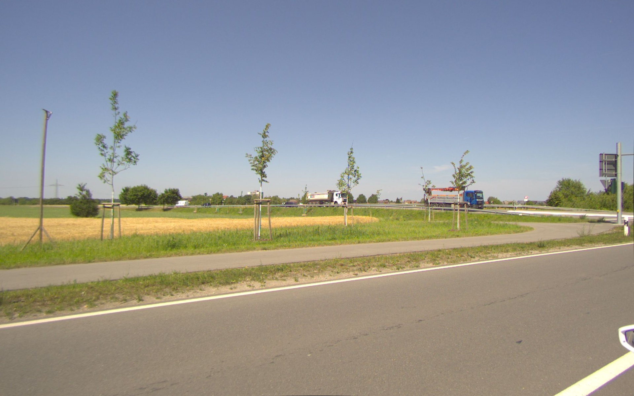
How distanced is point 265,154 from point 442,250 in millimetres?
7849

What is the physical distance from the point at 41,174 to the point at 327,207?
2235 inches

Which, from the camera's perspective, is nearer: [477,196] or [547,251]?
[547,251]

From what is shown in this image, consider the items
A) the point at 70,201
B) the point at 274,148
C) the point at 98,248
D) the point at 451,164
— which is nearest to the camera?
the point at 98,248

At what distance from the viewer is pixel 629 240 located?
1249 centimetres

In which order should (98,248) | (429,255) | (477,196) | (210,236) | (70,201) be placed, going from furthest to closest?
(70,201) > (477,196) > (210,236) > (98,248) > (429,255)

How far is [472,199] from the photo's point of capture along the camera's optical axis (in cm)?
4839

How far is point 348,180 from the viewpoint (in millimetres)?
25031

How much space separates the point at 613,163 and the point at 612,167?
30 centimetres

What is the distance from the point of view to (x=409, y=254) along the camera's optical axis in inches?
356

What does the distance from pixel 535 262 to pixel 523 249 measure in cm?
225

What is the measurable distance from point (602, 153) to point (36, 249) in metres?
35.0

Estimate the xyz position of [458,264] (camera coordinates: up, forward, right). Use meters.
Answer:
(-1.43, 7.55, 3.23)

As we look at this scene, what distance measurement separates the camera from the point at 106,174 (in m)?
15.1

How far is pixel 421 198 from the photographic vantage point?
56.1m

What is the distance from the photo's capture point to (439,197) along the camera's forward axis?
52707 mm

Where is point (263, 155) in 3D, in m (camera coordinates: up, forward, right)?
(1.79, 13.47, -2.31)

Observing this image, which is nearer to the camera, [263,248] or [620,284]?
[620,284]

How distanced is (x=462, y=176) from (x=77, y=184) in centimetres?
6960

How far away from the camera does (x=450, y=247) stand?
11153mm

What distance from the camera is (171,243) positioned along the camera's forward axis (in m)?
11.4

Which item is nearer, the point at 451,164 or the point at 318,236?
the point at 318,236

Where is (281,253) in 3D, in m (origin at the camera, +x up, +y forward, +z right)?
(-1.57, 9.96, -1.17)
